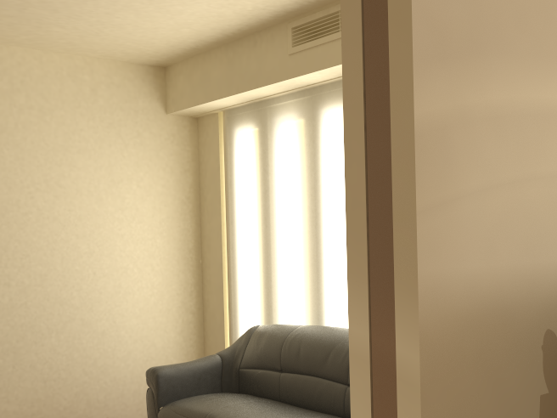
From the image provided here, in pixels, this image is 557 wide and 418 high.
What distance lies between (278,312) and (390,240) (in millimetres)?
5038

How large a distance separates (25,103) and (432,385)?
5.61 meters

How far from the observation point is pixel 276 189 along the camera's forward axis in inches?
228

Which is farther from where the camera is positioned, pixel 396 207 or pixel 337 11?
pixel 337 11

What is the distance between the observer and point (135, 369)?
631 centimetres

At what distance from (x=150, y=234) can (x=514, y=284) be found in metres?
5.75

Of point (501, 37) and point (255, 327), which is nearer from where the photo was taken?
point (501, 37)

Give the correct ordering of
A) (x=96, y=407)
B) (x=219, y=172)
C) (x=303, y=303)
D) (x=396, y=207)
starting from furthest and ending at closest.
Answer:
(x=219, y=172) > (x=96, y=407) > (x=303, y=303) > (x=396, y=207)

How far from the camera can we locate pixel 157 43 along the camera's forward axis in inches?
229

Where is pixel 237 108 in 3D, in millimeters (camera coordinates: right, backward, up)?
(-330, -6227, 815)

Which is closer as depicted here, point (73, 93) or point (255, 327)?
point (255, 327)

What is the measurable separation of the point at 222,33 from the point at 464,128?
4902mm

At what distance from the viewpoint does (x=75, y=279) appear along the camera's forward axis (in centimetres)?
605

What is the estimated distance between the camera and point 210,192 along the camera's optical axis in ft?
21.6

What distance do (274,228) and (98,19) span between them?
193 cm

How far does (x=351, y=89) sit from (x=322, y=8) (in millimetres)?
4232

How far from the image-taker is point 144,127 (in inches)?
255

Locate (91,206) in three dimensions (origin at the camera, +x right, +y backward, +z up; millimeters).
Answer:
(-1490, -6162, 19)

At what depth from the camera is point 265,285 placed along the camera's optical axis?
591 centimetres

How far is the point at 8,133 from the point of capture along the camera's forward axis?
5.82 m

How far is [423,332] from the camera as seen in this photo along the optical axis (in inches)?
30.2

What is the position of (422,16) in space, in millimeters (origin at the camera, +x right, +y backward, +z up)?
(149, -784, 199)

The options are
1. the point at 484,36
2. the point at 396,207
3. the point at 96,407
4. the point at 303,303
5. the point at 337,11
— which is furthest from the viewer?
the point at 96,407
